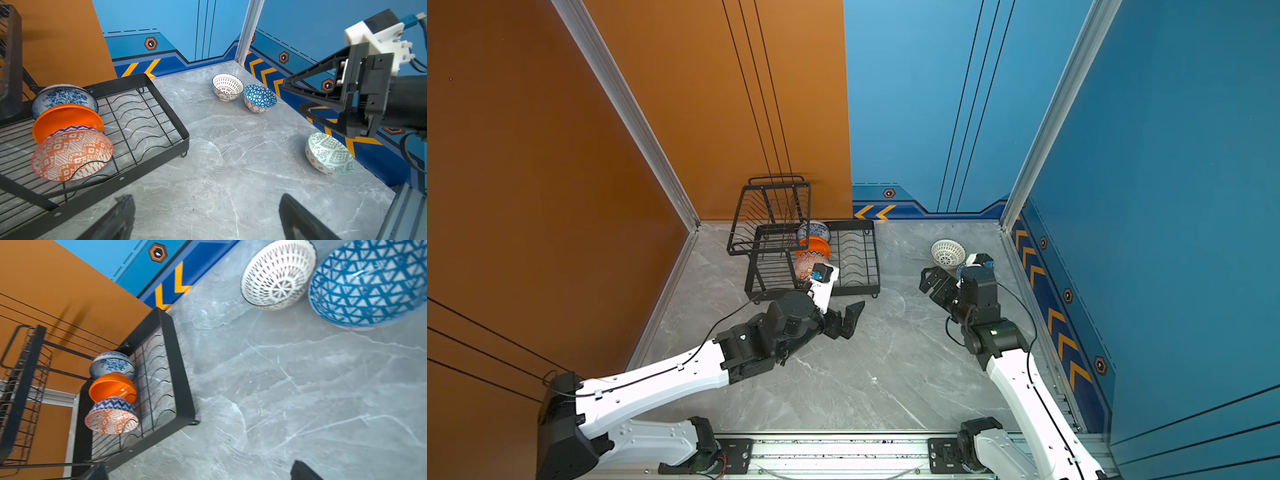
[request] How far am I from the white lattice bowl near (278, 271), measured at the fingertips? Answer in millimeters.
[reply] 344
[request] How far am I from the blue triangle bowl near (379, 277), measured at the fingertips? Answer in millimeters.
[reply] 318
